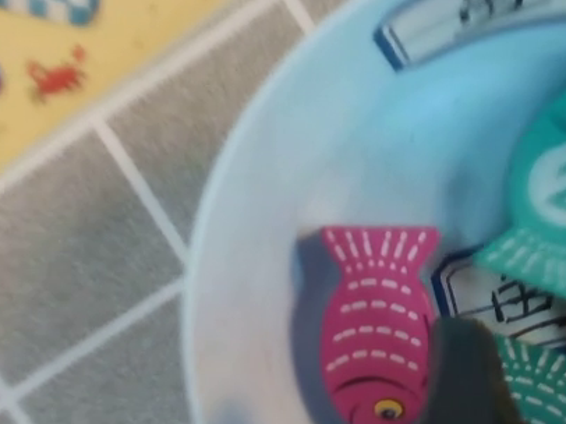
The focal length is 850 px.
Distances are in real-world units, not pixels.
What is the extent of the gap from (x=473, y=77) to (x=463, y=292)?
0.04 metres

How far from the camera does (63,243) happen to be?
0.612 feet

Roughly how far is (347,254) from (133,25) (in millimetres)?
68

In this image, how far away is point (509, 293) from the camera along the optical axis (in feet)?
0.55

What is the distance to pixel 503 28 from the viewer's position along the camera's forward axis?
0.15m

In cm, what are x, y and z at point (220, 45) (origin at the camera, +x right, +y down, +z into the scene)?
(-1.3, -3.6, 18.2)

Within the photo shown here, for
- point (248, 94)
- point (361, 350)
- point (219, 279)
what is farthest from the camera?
point (248, 94)

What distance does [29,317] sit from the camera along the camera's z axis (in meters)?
0.19

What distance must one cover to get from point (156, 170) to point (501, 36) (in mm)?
77

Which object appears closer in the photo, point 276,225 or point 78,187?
point 276,225

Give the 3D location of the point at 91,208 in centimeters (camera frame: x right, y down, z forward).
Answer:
(-4.1, -0.1, 18.6)

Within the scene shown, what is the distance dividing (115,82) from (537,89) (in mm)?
88

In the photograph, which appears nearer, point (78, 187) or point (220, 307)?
point (220, 307)

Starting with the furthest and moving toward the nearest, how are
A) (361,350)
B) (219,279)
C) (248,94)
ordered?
(248,94) > (361,350) > (219,279)

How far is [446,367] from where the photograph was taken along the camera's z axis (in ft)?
0.31

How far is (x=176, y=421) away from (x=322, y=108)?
77mm

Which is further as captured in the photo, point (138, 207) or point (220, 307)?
point (138, 207)

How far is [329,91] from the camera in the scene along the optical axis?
146mm

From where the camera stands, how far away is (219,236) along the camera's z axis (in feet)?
0.45

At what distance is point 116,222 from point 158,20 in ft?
0.14

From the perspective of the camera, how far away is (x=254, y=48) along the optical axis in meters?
0.18

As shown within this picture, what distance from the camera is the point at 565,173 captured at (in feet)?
0.51

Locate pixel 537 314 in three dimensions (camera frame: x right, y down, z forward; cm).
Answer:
(5.1, 2.1, 16.7)
